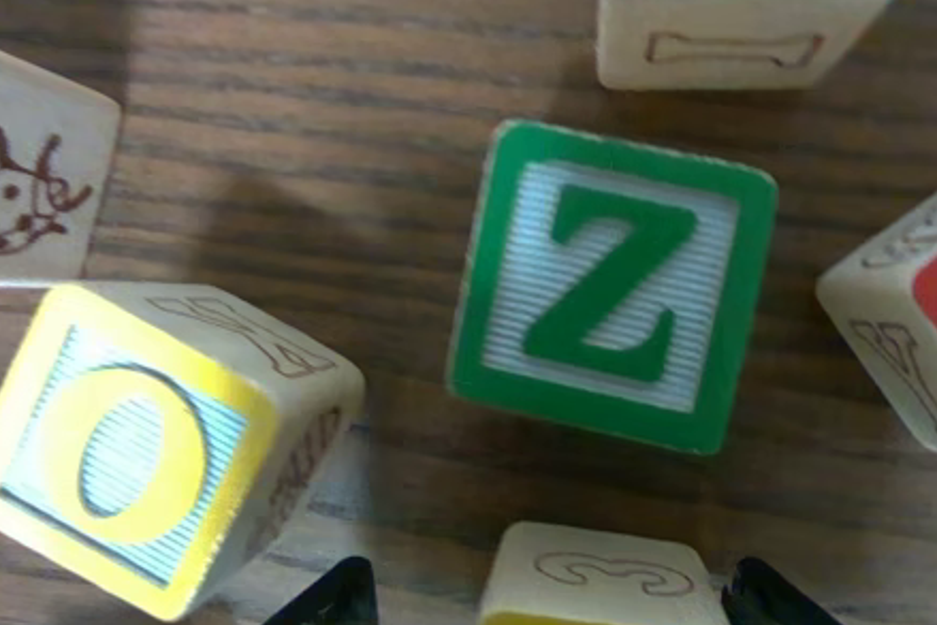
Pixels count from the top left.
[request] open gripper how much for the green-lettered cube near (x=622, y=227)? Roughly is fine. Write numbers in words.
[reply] three centimetres
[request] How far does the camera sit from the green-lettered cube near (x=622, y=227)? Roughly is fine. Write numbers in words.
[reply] seven centimetres
